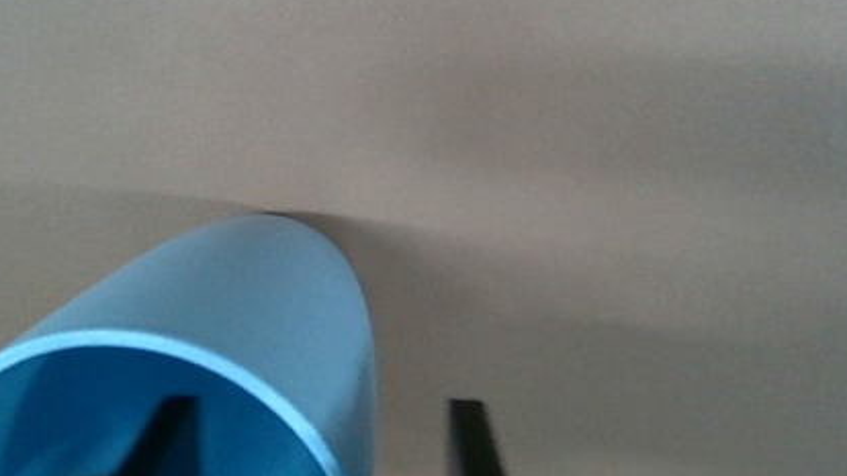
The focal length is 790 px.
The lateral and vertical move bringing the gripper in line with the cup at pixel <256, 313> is 1 cm left and 3 cm up.
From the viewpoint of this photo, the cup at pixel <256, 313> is 14 cm away.
